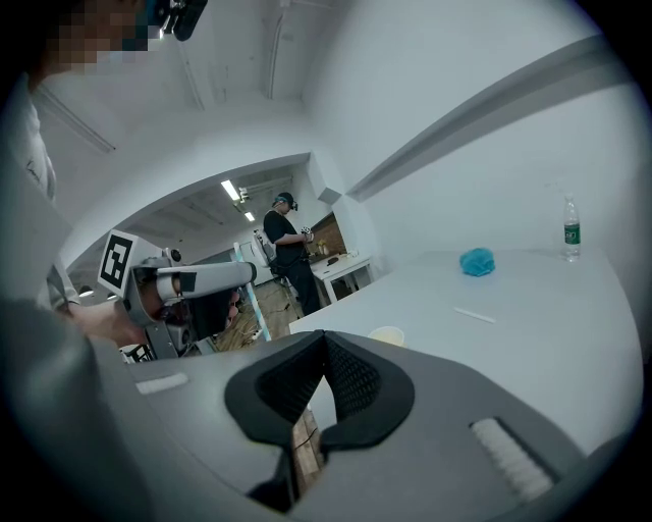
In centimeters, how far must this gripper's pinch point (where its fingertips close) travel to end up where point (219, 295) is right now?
13.4

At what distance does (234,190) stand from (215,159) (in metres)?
1.991

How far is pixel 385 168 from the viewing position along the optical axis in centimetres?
120.0

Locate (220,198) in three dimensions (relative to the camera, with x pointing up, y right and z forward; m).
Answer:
(1.790, -3.279, 4.050)

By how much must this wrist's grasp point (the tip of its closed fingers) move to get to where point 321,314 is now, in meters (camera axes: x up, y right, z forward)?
(-0.215, -0.018, 0.578)

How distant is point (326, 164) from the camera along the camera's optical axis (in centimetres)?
161.9

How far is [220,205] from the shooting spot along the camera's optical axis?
4451mm

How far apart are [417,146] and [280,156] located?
4.513 ft

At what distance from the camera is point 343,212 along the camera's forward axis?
5.798 ft

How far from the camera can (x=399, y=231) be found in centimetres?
133.8

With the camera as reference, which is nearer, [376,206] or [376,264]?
[376,206]

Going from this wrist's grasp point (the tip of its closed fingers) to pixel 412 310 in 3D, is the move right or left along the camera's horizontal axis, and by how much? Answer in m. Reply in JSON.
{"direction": "right", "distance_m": 0.295}

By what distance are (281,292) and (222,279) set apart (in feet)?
14.165

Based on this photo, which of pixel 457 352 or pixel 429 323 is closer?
pixel 457 352

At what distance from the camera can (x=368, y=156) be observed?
113.7 centimetres

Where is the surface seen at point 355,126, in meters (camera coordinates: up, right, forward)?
(1.131, 0.246, 1.106)

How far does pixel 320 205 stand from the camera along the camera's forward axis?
2683mm

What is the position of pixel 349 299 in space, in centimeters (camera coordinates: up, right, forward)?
(-21.1, 11.3, 73.6)

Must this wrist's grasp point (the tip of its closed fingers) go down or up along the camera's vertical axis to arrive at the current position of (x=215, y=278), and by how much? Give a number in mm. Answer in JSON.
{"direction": "up", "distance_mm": 30}

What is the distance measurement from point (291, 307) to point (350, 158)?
2.634 m

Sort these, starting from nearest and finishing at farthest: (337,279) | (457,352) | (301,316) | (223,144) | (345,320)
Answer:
(457,352) < (345,320) < (223,144) < (301,316) < (337,279)

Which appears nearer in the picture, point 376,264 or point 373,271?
point 373,271

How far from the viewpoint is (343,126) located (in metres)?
1.226

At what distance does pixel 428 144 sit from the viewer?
2.555ft

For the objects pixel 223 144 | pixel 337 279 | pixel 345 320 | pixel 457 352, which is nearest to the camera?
pixel 457 352

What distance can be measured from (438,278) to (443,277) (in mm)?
22

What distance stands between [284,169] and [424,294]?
4.107 m
